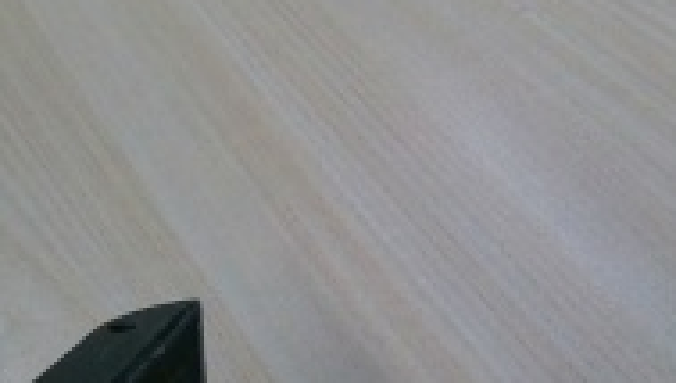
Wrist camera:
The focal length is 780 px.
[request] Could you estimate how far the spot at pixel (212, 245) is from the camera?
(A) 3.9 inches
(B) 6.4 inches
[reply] B
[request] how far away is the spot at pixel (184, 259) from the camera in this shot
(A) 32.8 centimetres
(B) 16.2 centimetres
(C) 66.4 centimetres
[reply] B
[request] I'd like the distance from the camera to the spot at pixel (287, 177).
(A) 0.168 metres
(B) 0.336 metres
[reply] A
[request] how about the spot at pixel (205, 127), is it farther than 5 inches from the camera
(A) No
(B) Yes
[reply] B
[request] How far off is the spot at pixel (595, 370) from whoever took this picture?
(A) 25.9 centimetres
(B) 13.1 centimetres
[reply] B
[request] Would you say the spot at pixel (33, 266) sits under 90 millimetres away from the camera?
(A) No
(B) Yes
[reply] A
